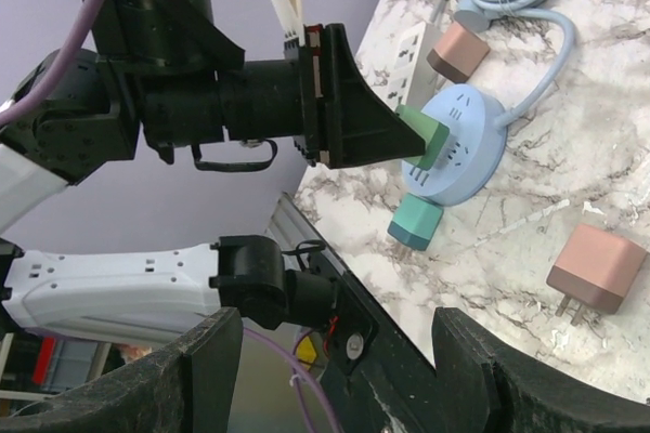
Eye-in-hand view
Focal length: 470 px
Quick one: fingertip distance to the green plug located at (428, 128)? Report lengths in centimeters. 28.3 cm
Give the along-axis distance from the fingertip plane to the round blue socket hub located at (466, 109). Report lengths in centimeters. 28.2 cm
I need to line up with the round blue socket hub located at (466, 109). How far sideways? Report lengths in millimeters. 104 mm to the right
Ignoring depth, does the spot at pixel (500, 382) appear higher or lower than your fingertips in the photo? lower
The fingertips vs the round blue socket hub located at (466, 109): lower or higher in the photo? lower
